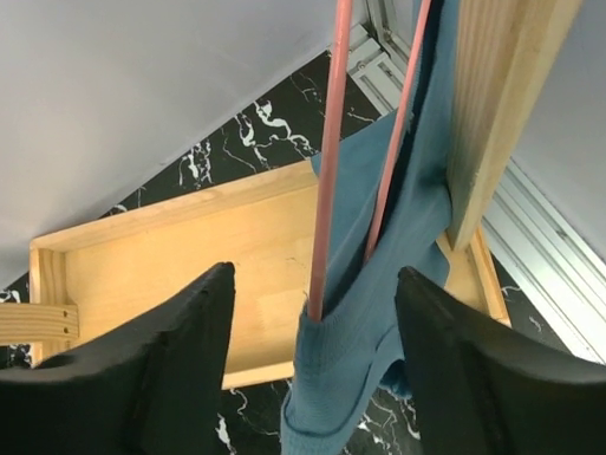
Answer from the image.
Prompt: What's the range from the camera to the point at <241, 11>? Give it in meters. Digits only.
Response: 0.515

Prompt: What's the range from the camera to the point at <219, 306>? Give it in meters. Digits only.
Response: 0.128

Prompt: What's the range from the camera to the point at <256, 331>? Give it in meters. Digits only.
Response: 0.577

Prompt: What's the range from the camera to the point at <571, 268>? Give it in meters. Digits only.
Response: 0.519

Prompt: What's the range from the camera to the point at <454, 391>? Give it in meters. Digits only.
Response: 0.085

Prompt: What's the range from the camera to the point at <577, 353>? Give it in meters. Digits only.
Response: 0.490

